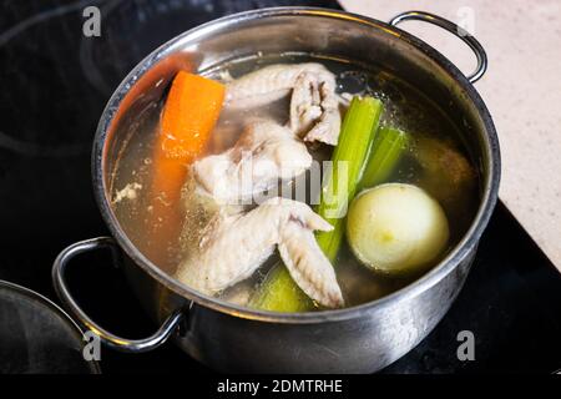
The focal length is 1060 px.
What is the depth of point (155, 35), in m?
0.850
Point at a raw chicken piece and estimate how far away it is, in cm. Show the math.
Location: (257, 245)
Edge pixels: (188, 251), (321, 249)
Apparent span = √((321 − 188)² + (251 − 249)²) = 133 px
Physical span ≈ 7.8 cm
Depth = focal length × physical span ÷ apparent span = 1060 × 7.8 ÷ 133 = 62.2 cm
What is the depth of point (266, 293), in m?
0.617
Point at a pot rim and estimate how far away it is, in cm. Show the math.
Location: (332, 313)
Edge pixels: (92, 163), (496, 186)
Apparent span = √((496 − 92)² + (186 − 163)²) = 405 px
Physical span ≈ 21.9 cm
Depth = focal length × physical span ÷ apparent span = 1060 × 21.9 ÷ 405 = 57.3 cm
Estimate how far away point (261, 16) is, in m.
0.705
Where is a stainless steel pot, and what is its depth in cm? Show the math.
Location: (281, 329)
Edge pixels: (198, 359), (412, 11)
Apparent span = √((412 − 198)² + (359 − 11)²) = 409 px
Physical span ≈ 23.4 cm
Depth = focal length × physical span ÷ apparent span = 1060 × 23.4 ÷ 409 = 60.6 cm
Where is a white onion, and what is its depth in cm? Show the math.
Location: (397, 228)
Edge pixels: (347, 221), (448, 236)
Apparent span = √((448 − 347)² + (236 − 221)²) = 102 px
Physical span ≈ 6.1 cm
Depth = focal length × physical span ÷ apparent span = 1060 × 6.1 ÷ 102 = 63.4 cm
